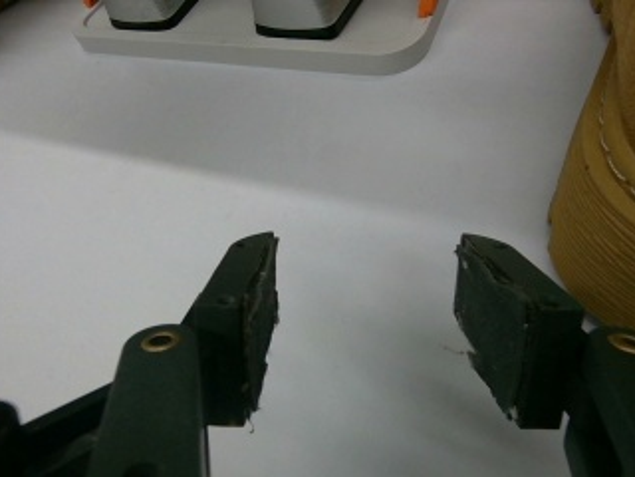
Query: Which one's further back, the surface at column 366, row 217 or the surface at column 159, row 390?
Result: the surface at column 366, row 217
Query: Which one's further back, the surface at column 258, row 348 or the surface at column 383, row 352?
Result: the surface at column 383, row 352
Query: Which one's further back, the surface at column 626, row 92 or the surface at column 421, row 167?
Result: the surface at column 421, row 167
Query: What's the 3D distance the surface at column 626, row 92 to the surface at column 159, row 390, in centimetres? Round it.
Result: 12cm
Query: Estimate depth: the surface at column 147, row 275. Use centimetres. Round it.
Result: 18cm
